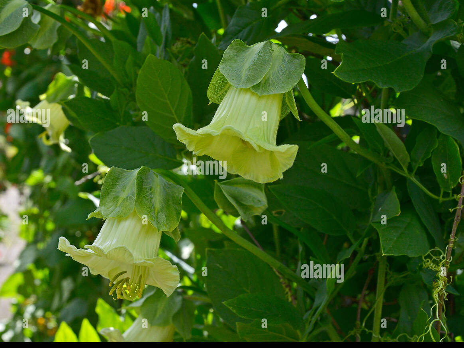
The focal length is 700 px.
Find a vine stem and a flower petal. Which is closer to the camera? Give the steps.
Vine stem: pixel (234, 235), depth ≈ 39.4 cm
Flower petal: pixel (239, 152), depth ≈ 35.4 cm
Compare the depths: 35.4 < 39.4
Answer: flower petal
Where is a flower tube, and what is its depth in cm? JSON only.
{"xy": [249, 111], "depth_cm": 33.9}
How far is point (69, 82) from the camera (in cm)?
52.1
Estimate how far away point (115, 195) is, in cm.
36.4
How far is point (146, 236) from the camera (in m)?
0.363
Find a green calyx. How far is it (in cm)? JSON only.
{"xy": [258, 72], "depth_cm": 33.7}
